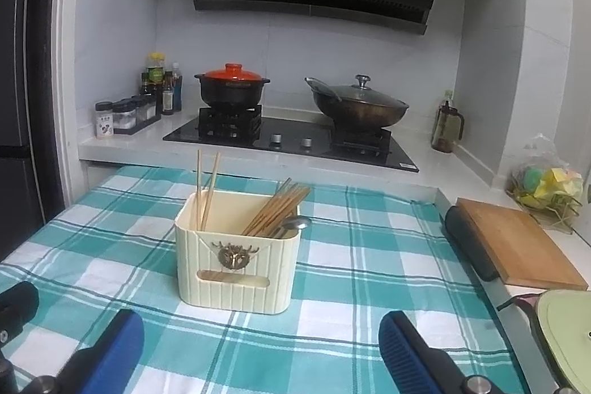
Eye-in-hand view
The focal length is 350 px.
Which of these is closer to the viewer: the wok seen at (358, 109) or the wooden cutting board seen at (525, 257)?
The wooden cutting board.
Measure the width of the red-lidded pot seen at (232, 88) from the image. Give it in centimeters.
20 cm.
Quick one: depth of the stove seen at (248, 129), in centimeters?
110 cm.
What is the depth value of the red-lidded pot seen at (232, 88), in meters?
1.03 m.
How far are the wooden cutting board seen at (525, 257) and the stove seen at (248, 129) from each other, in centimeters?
87 cm.
